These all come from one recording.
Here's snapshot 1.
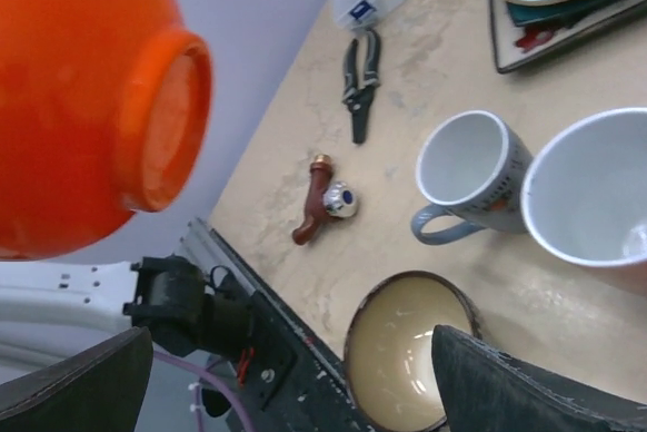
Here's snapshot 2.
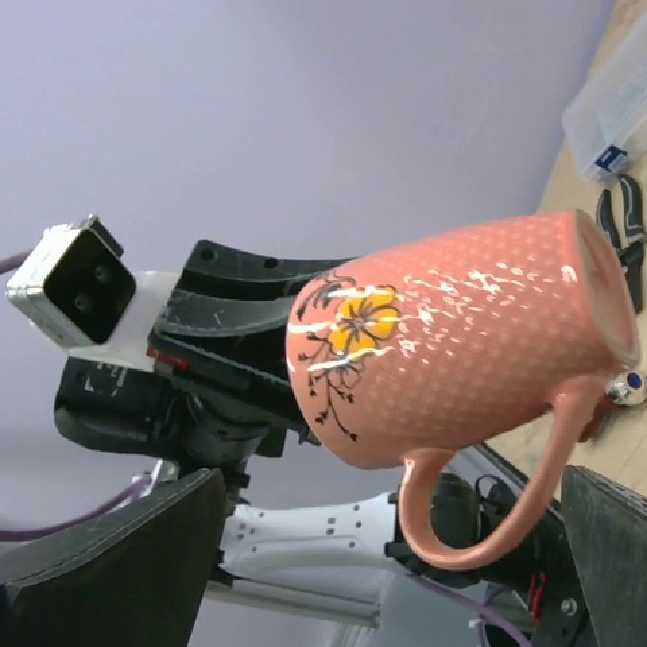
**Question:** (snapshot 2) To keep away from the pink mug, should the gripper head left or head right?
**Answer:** left

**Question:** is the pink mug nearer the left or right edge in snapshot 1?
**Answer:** right

